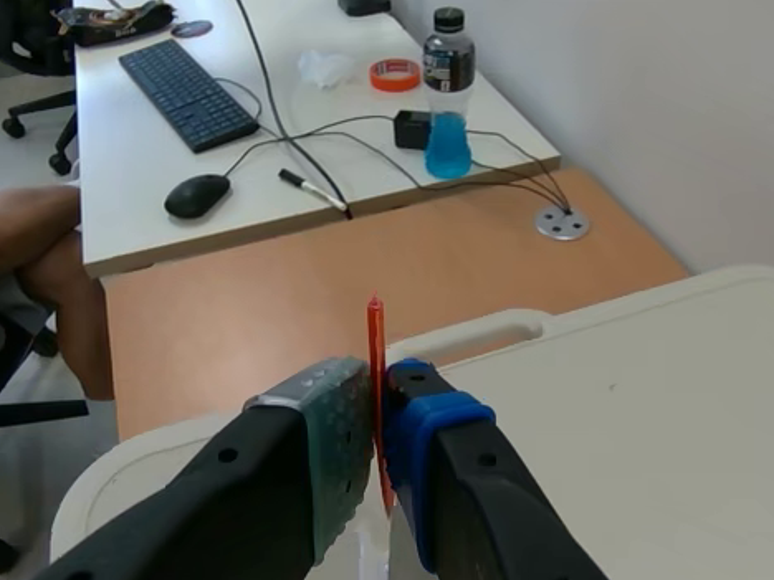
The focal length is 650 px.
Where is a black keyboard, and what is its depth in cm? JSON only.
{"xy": [207, 118], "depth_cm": 104.4}
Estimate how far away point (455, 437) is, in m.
0.098
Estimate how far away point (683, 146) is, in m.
0.767
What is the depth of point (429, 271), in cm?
82.6
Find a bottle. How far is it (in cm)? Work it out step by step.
Location: (450, 68)
Edge pixels: (429, 92), (472, 92)
Size in the image = 472 - 429 = 43 px
Real size ~ 5.8 cm
Depth = focal length * real size / size in the image = 650 * 5.8 / 43 = 87.7 cm
